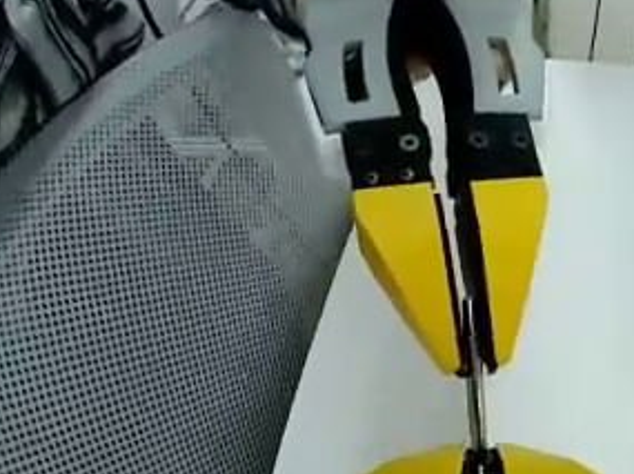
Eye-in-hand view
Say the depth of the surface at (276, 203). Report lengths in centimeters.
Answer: Estimated at 29.7 centimeters.
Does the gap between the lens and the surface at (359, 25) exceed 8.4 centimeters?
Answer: yes
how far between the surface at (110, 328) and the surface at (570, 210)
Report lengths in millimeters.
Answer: The distance is about 283 millimeters.
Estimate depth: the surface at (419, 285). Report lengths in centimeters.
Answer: 10.9 centimeters or so.
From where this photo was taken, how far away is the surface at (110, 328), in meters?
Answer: Maybe 0.203 meters.
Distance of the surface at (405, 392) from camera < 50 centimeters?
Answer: yes
